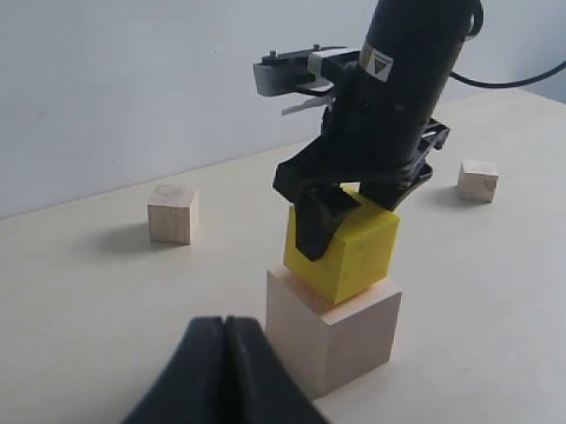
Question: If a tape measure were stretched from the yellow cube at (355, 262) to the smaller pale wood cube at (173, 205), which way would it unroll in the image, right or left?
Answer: Left

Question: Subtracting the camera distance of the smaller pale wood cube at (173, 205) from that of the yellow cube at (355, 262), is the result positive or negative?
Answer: Negative

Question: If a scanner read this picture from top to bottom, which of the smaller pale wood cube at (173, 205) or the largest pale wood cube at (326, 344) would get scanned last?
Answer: The largest pale wood cube

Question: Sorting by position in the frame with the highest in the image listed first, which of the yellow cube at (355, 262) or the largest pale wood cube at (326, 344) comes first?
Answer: The yellow cube

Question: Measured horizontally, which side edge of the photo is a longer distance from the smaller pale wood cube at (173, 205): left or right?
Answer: Right

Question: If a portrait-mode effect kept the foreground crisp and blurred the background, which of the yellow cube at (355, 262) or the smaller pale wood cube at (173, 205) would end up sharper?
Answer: The yellow cube

